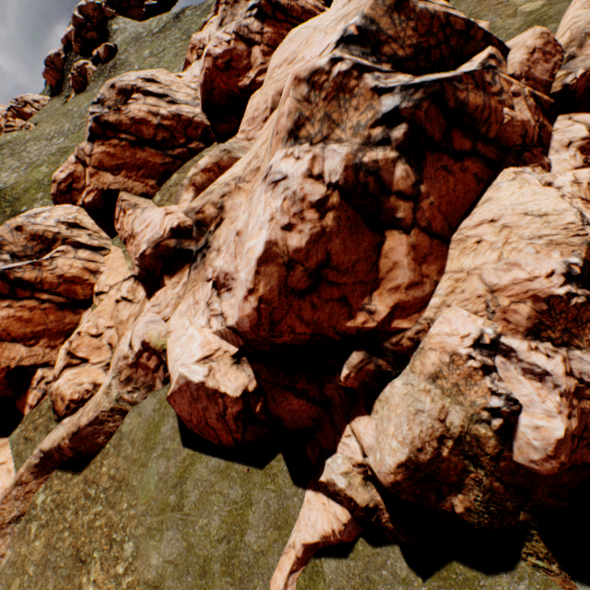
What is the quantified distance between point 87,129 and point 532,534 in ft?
130

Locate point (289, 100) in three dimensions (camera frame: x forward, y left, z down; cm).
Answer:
(1127, 19, -741)

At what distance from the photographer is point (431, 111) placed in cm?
910

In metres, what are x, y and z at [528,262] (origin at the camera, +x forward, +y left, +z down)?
(7.33, -5.81, -0.81)

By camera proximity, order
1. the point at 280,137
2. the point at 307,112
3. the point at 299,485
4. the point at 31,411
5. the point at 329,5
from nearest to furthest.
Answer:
the point at 299,485
the point at 307,112
the point at 280,137
the point at 31,411
the point at 329,5

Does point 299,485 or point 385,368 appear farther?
point 299,485

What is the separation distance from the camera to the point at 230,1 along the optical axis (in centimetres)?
2648

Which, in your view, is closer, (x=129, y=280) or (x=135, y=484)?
(x=135, y=484)

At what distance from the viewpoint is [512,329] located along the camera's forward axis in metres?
7.34

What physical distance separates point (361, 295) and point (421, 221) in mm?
2924

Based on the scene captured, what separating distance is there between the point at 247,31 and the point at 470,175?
1026 inches

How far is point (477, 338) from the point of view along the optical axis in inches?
303

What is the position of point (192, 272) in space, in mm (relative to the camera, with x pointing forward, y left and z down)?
(16906, 5891, -1294)

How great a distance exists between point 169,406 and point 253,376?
6015 millimetres

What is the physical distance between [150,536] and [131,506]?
5.78 feet

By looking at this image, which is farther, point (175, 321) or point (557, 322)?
point (175, 321)

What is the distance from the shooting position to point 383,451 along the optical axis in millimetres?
8102

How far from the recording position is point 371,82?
9648mm

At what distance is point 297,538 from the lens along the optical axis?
29.9 feet

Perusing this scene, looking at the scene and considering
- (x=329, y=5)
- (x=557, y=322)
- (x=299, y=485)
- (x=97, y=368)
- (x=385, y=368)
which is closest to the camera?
(x=557, y=322)

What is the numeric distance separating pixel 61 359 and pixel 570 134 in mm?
27691

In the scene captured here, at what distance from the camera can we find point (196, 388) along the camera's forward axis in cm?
1155

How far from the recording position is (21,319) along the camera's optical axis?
2041 cm
